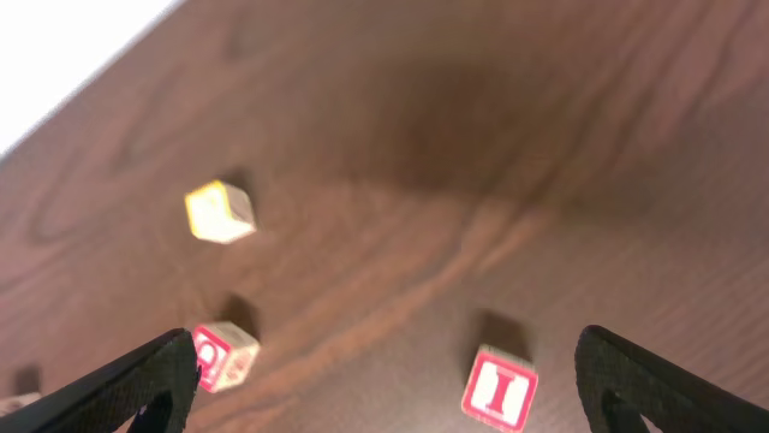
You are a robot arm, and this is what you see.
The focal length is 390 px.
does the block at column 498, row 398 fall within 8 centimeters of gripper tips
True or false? false
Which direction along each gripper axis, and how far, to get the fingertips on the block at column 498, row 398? right by 5.7 centimeters, down by 8.8 centimeters and forward by 6.3 centimeters
